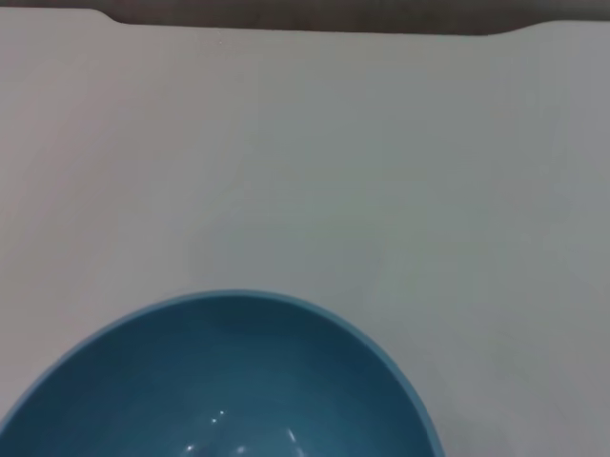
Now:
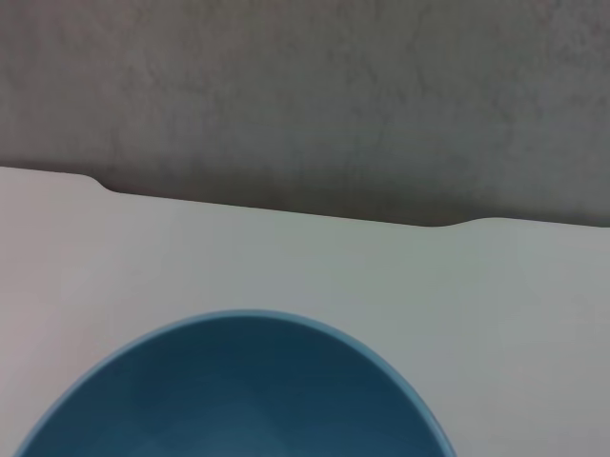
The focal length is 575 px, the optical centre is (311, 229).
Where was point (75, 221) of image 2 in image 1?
[84, 53]
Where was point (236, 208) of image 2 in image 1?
[258, 27]
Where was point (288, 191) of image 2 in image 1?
[315, 5]
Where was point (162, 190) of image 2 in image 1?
[174, 17]
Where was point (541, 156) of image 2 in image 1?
out of view
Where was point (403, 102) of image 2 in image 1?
out of view
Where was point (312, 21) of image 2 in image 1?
out of view
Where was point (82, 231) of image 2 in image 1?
[92, 64]
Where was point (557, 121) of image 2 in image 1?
out of view
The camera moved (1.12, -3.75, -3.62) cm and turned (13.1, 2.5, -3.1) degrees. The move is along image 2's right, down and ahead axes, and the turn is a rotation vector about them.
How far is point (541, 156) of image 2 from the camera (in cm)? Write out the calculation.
Match in image 1: out of view, so can't triangulate
Depth by eye ≈ 48.1 cm
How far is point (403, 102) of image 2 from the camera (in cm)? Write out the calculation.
Match in image 1: out of view, so can't triangulate
Depth by eye ≈ 48.0 cm
